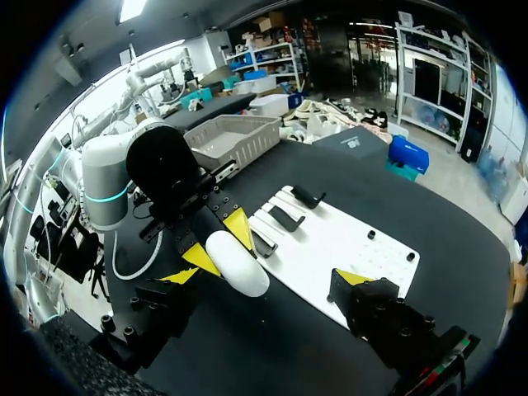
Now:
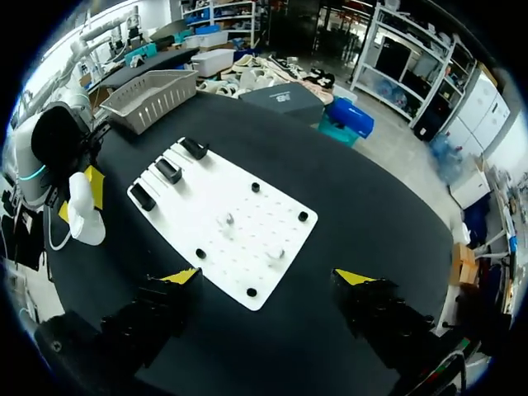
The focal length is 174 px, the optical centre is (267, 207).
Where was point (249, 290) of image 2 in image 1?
hidden
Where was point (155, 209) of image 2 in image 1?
[273, 256]
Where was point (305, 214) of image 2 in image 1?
[412, 255]
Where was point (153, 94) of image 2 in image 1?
[244, 139]
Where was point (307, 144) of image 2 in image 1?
[398, 190]
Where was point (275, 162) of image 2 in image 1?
[378, 210]
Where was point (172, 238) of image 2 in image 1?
[296, 284]
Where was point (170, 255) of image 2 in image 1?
[292, 301]
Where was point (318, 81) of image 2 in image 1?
[375, 121]
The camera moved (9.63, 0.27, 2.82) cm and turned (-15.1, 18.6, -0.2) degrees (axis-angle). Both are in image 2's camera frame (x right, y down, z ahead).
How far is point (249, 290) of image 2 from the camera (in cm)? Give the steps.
In image 1: hidden, so can't triangulate
Depth ≈ 18.7 cm
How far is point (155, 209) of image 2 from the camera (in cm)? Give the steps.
In image 1: (273, 256)
Lens distortion: too large to triangulate
Depth ≈ 23.4 cm
